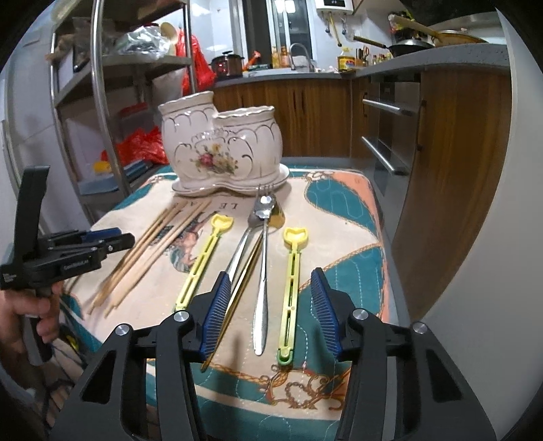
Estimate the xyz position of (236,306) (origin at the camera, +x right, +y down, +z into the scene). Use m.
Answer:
(-0.028, 0.063, 0.151)

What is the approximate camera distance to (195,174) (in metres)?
0.274

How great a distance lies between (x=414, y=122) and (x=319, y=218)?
0.523 metres

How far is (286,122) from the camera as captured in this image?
4.871ft

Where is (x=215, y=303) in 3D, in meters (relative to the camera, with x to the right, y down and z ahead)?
(-0.026, 0.036, 0.089)

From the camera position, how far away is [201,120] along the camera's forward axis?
23.4 centimetres

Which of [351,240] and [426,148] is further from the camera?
[426,148]

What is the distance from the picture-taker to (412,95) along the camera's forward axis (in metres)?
0.429

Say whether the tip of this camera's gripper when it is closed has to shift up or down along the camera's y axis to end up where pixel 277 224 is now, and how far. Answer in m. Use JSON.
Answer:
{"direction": "up", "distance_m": 0.036}

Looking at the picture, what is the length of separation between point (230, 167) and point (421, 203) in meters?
0.526

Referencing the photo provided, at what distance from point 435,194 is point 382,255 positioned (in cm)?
37.8

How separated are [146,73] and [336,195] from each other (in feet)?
3.485

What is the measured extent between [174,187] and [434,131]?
587 millimetres

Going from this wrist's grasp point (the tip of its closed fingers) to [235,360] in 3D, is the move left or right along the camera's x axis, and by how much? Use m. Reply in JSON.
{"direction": "left", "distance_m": 0.025}

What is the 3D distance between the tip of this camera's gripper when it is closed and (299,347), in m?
0.049

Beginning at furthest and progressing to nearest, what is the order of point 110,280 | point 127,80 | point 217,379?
point 127,80
point 110,280
point 217,379

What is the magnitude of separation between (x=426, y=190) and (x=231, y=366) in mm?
584

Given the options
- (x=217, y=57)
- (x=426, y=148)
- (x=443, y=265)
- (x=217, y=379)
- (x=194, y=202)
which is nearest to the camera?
(x=217, y=379)

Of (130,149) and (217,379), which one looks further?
(130,149)

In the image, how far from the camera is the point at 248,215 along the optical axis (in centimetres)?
25.6

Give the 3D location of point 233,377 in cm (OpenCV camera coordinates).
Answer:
(-2.4, 9.7, 10.5)

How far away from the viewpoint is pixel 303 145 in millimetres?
1574

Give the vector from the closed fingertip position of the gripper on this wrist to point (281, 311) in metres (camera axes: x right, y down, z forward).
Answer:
(0.006, 0.028, 0.016)

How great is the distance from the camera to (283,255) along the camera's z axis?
193 mm

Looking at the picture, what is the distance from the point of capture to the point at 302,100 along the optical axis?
53.51 inches

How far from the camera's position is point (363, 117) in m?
1.048
